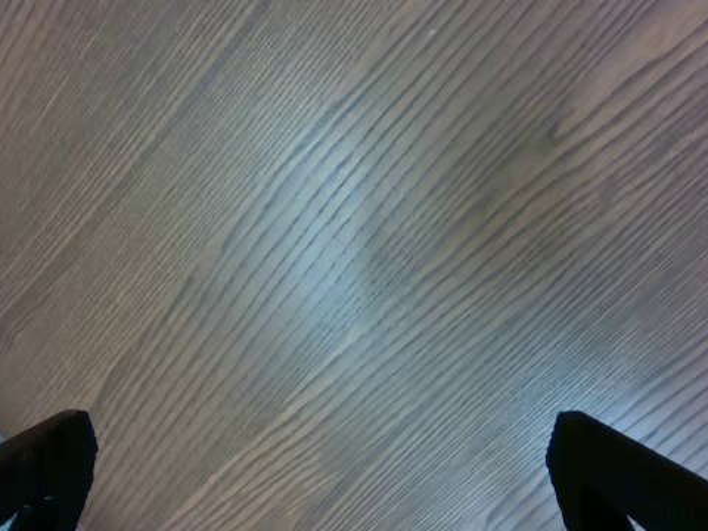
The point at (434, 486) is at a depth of 0.362 meters.
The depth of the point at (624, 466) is 0.076 meters.
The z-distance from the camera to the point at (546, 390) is 0.342 meters.
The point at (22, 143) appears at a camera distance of 0.354 meters.
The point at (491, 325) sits 0.339 meters from the camera.
